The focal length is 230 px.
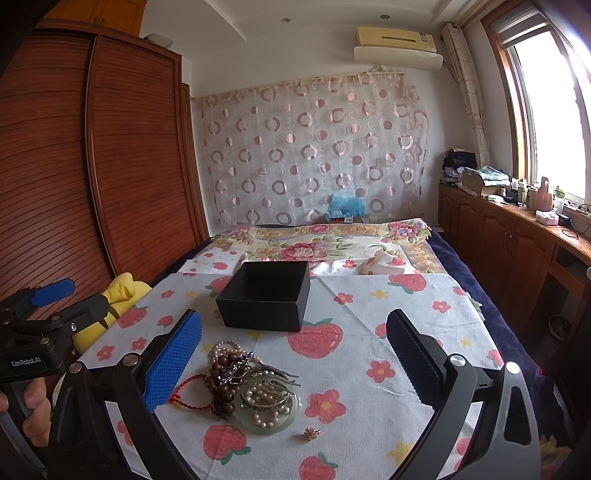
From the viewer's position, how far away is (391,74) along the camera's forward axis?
5.090ft

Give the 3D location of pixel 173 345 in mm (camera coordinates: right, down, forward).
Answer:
(-51, 41, 80)

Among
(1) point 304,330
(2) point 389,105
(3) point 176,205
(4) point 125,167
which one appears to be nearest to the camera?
(1) point 304,330

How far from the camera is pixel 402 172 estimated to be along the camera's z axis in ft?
6.254

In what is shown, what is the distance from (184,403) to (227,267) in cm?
94.5

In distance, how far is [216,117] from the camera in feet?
6.535

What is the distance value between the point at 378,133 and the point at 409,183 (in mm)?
563

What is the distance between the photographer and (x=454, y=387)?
0.153 feet

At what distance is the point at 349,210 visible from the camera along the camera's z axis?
2.099m

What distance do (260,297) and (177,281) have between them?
0.809ft

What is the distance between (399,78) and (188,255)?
2366 mm

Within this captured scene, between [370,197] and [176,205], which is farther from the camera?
[370,197]

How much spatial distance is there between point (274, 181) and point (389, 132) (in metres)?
1.233

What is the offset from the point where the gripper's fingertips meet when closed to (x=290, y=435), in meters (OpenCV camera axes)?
(-0.005, 0.154, 0.045)

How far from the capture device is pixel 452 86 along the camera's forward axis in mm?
1437

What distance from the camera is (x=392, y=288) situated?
1.286ft

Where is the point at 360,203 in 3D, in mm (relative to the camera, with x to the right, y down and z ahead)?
(628, -431, 2086)

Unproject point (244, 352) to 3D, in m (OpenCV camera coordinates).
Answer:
(-0.070, 0.145, 0.289)

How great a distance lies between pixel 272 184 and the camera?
7.216 ft

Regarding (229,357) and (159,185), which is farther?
(159,185)

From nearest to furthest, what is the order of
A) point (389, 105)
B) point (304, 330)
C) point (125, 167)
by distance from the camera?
point (304, 330)
point (125, 167)
point (389, 105)

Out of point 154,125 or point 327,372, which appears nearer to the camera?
point 327,372

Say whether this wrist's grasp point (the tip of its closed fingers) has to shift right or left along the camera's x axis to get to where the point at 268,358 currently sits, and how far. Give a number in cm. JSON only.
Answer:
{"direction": "left", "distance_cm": 3.6}

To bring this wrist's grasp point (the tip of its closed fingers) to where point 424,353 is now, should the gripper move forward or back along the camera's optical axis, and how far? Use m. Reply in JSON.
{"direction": "back", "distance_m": 0.061}

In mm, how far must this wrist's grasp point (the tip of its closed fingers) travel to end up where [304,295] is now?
237

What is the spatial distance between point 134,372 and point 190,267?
1081 mm

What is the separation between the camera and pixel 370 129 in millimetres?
1829
